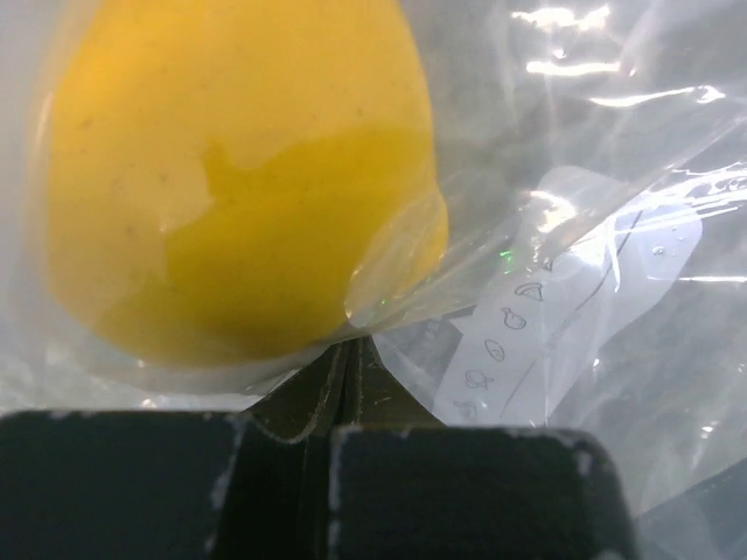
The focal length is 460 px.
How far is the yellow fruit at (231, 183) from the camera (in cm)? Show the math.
Actual size ≈ 9.9 cm
Endpoints: (47, 183), (435, 183)
Size in pixels = 435 - 47 = 388 px
Depth = focal length × actual size / size in pixels = 460 × 9.9 / 388 = 11.7 cm
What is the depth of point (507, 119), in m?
0.127
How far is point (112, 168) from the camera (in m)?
0.107
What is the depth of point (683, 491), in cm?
26.2
